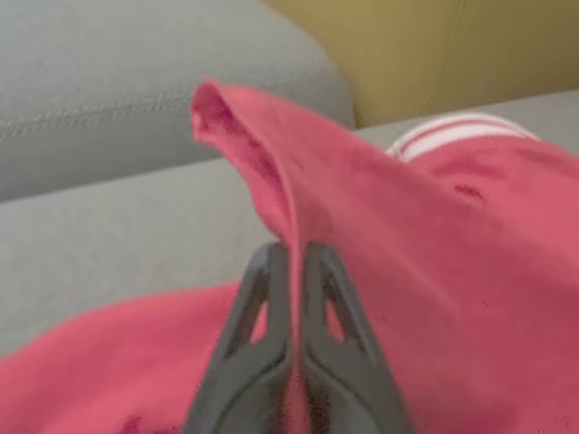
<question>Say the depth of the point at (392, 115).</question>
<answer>It's 24.8 inches away.</answer>
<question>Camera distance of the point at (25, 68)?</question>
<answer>That's 17.7 inches.</answer>
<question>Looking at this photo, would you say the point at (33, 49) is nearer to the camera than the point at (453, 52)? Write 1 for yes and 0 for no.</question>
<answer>1</answer>
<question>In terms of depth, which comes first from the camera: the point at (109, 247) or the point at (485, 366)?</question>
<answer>The point at (485, 366) is closest.</answer>
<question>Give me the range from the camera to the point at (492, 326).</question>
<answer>Approximately 6.7 inches.</answer>
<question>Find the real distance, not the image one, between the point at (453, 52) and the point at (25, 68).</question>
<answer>About 14.6 inches.</answer>
